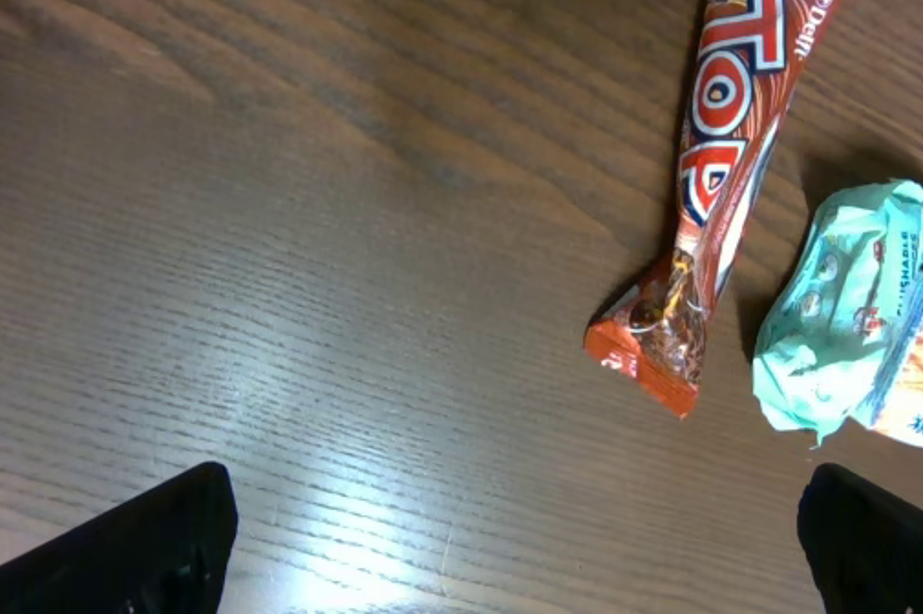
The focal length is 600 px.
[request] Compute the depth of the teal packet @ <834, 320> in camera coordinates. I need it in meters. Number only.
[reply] 0.246
